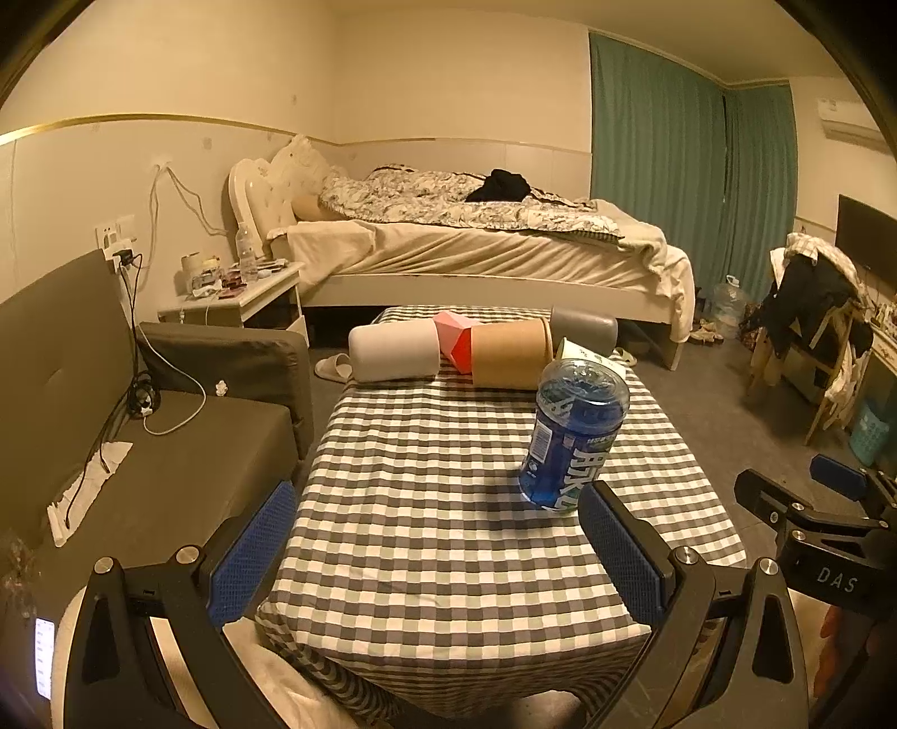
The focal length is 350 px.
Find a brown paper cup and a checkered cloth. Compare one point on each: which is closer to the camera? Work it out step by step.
Brown paper cup: pixel (509, 353), depth ≈ 36.1 cm
Checkered cloth: pixel (425, 585), depth ≈ 20.5 cm
Depths: 20.5 < 36.1
Answer: checkered cloth
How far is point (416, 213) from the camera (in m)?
1.38
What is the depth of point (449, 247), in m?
1.29
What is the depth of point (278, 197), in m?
1.37
